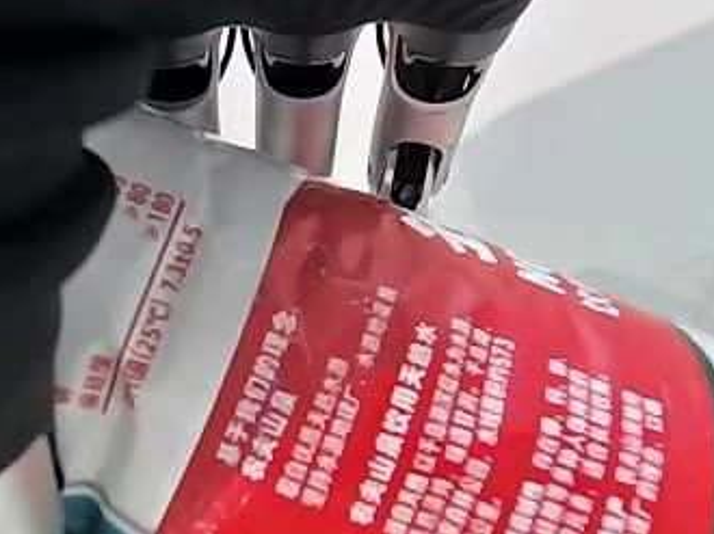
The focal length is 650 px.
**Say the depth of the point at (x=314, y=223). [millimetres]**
Somewhere near 101 mm.

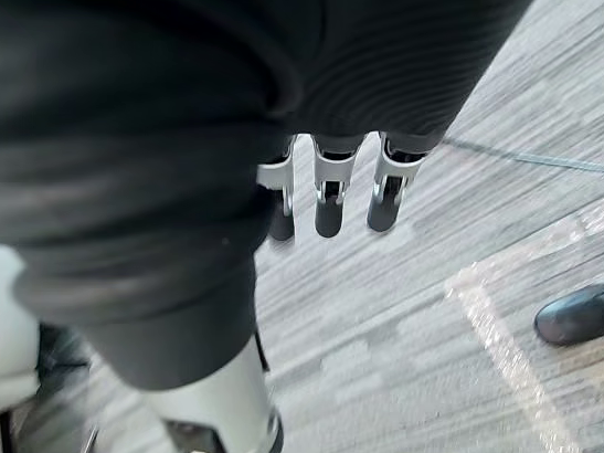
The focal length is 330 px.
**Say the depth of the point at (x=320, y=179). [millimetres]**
Somewhere near 156 mm.

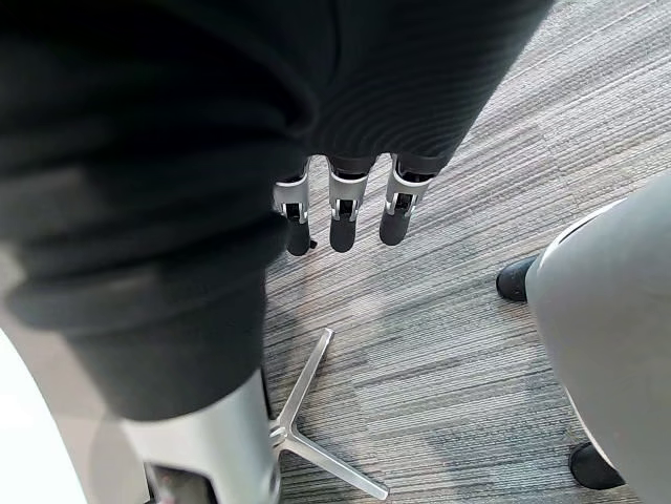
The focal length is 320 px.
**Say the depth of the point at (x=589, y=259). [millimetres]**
Somewhere near 160 mm.

